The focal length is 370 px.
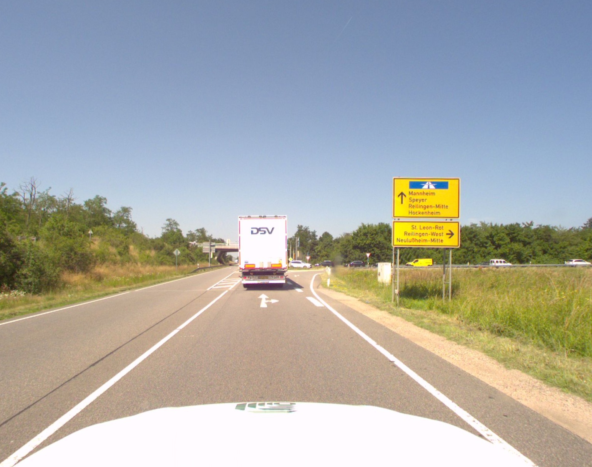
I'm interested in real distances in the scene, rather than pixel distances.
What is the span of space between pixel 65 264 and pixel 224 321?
23.1 meters

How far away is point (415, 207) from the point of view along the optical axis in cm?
1337

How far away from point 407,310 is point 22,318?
37.0 feet

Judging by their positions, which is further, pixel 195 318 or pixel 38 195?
pixel 38 195

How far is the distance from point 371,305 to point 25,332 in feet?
34.0

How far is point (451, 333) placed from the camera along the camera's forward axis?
8050mm

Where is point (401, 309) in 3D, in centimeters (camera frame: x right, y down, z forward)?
(319, 235, 1174)

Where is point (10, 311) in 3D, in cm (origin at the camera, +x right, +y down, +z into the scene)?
(-956, 255, 1141)

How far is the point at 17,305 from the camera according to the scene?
1285cm

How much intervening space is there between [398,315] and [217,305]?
608 cm

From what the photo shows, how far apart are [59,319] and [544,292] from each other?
12991 mm

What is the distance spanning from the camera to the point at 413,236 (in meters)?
13.3

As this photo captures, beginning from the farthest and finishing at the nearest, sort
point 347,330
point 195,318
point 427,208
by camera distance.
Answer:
point 427,208, point 195,318, point 347,330

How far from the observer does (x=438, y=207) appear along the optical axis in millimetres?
13417

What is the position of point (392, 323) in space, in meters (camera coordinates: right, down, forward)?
(2.47, 2.35, 9.88)

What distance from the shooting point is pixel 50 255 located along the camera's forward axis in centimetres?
2160

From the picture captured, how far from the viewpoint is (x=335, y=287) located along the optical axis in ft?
70.5

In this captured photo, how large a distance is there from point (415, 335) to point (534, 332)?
90.2 inches

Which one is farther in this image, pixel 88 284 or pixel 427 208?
pixel 88 284

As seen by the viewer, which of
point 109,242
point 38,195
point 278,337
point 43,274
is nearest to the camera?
point 278,337

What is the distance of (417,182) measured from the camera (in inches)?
530

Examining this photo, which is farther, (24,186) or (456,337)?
(24,186)

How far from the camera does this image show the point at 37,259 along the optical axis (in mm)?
18134
